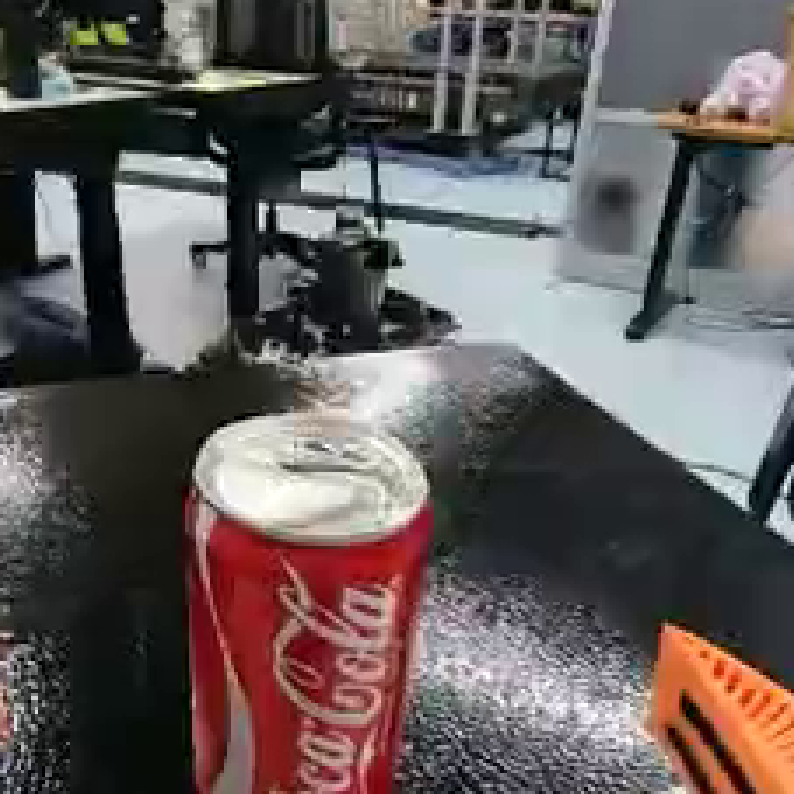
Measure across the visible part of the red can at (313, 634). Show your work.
Actual size ≈ 5.4 cm
Opposite edges: (190, 634), (417, 634)
Size in the image = 417 - 190 = 227 px
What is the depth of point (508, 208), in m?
4.717
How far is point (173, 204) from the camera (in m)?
4.503
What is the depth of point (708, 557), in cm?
35.3
